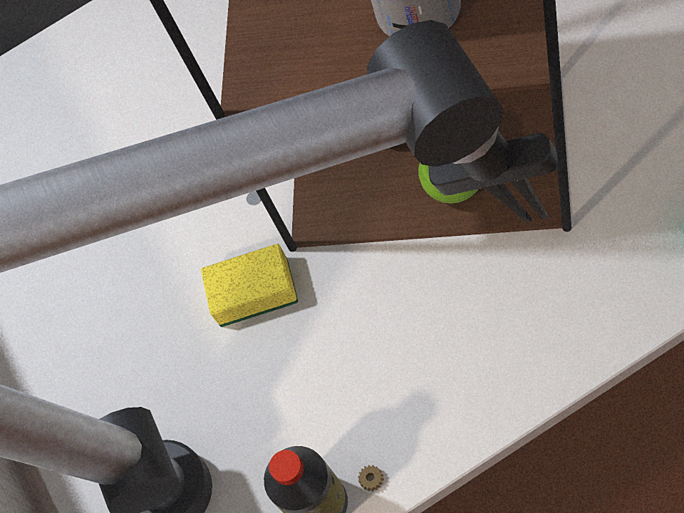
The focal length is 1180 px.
the coin at x=253, y=198 depth estimate - 1.39 metres.
the bottle at x=303, y=483 depth estimate - 1.10 metres.
the gear at x=372, y=483 depth estimate - 1.20 metres.
the sponge at x=249, y=285 depth estimate - 1.30 metres.
the point at x=206, y=480 depth estimate - 1.22 metres.
the point at x=539, y=98 depth estimate - 1.36 metres.
the point at x=142, y=455 camera depth - 1.12 metres.
